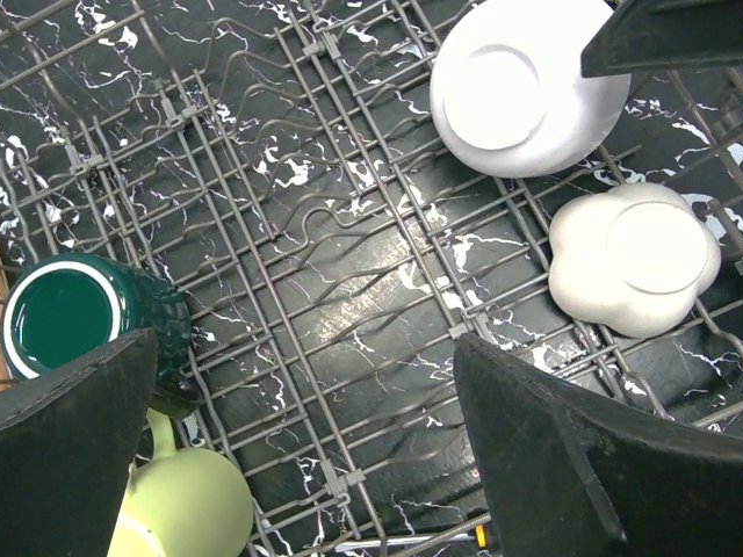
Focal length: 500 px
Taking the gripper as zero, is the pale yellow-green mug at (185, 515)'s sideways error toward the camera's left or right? Left
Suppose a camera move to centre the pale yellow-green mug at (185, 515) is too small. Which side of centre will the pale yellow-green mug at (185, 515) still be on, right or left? Left
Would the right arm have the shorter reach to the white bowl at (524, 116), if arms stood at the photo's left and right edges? Yes
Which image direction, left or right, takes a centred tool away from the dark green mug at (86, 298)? Right
